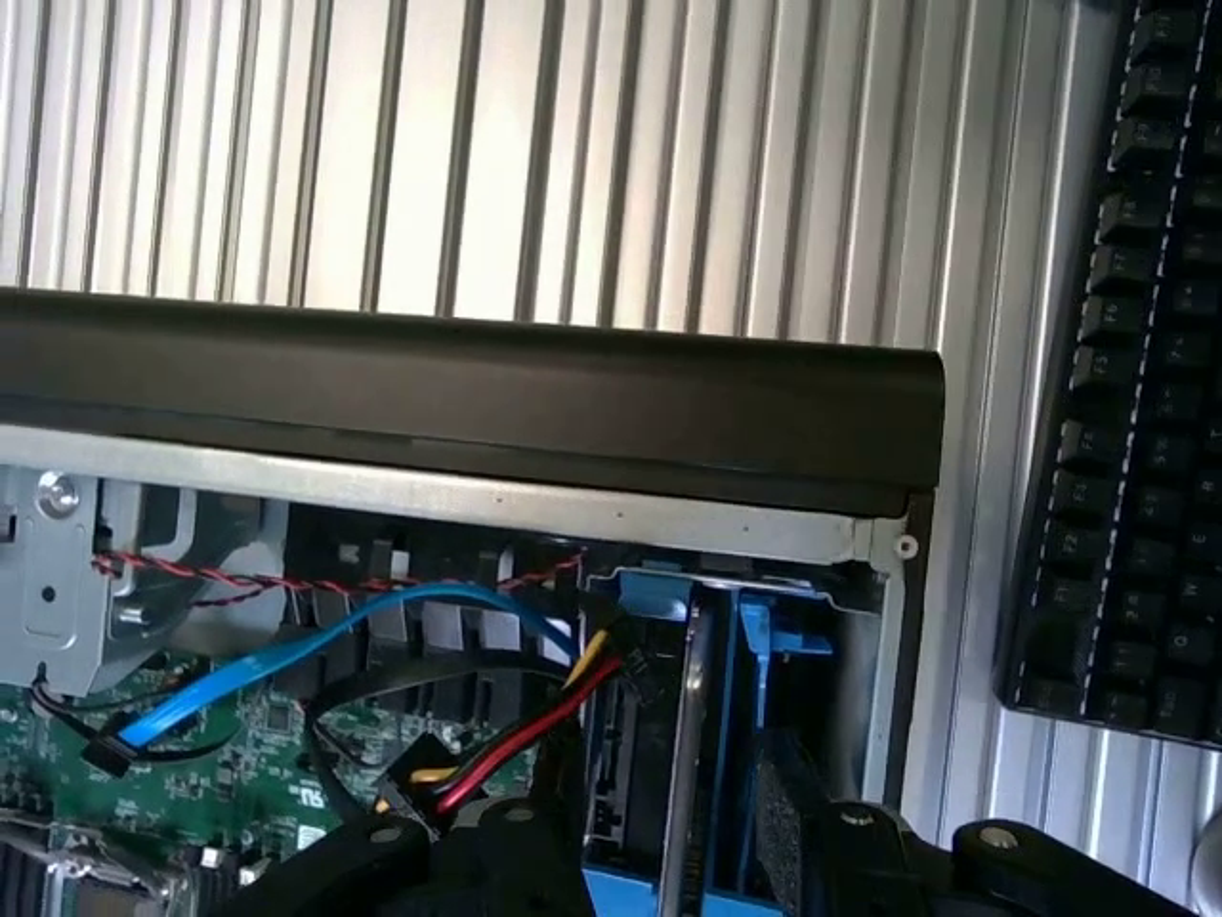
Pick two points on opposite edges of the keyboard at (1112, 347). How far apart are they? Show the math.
True size ≈ 23.2 cm
Edges: (1112, 119), (1112, 728)
Size in pixels = 728 − 119 = 609 px
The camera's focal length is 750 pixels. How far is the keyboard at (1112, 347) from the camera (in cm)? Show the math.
Depth = focal length × true size / size in pixels = 750 × 23.2 / 609 = 28.6 cm
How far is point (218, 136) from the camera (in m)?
0.38
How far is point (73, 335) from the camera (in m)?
0.20
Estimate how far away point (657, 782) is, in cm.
18.7
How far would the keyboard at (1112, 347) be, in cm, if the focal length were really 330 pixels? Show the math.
Depth = focal length × true size / size in pixels = 330 × 23.2 / 609 = 12.6 cm
